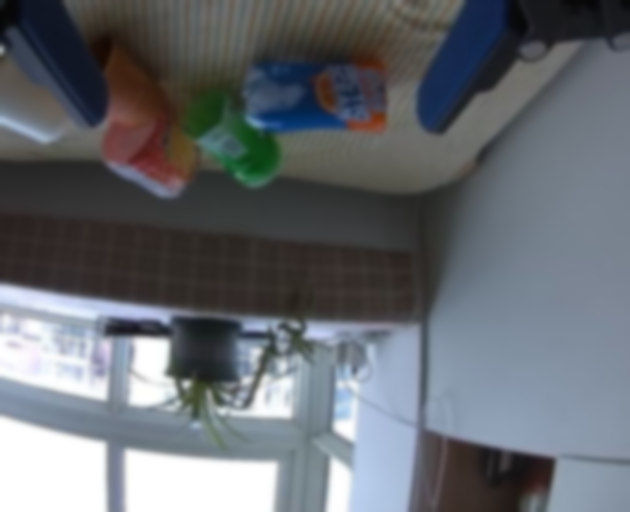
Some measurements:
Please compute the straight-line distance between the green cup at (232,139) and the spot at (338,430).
I get 1068 mm.
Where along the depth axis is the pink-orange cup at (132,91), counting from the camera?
266 mm.
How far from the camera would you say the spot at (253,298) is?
Depth: 578 mm.
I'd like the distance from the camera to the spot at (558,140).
It's about 370 mm away.
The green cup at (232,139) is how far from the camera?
339 mm or so.
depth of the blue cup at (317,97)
It's roughly 283 mm from the lens.
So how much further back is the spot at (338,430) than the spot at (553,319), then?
765 mm, approximately.
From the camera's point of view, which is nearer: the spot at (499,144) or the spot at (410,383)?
The closer one is the spot at (499,144).
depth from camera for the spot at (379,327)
The camera is 670 mm from the spot at (379,327).
